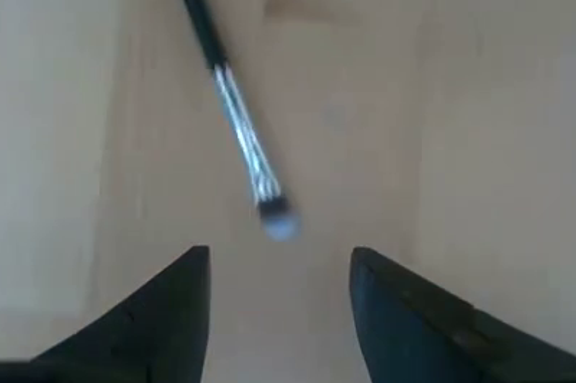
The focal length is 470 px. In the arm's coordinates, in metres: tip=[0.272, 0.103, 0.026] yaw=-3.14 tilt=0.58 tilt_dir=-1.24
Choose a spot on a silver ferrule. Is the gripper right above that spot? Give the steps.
Silver ferrule: at (264, 185)
Where the gripper would land: (290, 283)
Offset right in the image ~ -0.007 m
Offset up in the image ~ 0.027 m
Image right, in the arm's axes = (cos(yaw), sin(yaw)) = (cos(-3.14), sin(-3.14)) = (-1.000, -0.002)
Image up, in the arm's axes = (-sin(yaw), cos(yaw)) = (0.002, -1.000)
Move = offset right * image right + offset up * image up = -0.007 * (-1.000, -0.002) + 0.027 * (0.002, -1.000) = (0.007, -0.027) m
Target = tip + move = (0.272, 0.103) + (0.007, -0.027) = (0.279, 0.076) m
Length of the move = sqrt(0.007**2 + (-0.027)**2) = 0.028 m
Lined up (within 0.02 m)? 0.028 >= 0.02, so no
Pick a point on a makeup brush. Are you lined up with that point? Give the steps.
Makeup brush: at (277, 215)
Where the gripper would land: (290, 283)
Offset right in the image ~ -0.003 m
Offset up in the image ~ 0.018 m
Image right, in the arm's axes = (cos(yaw), sin(yaw)) = (cos(-3.14), sin(-3.14)) = (-1.000, -0.002)
Image up, in the arm's axes = (-sin(yaw), cos(yaw)) = (0.002, -1.000)
Move = offset right * image right + offset up * image up = -0.003 * (-1.000, -0.002) + 0.018 * (0.002, -1.000) = (0.003, -0.018) m
Target = tip + move = (0.272, 0.103) + (0.003, -0.018) = (0.275, 0.085) m
Length of the move = sqrt(0.003**2 + (-0.018)**2) = 0.018 m
Lined up (within 0.02 m)? 0.018 < 0.02, so yes
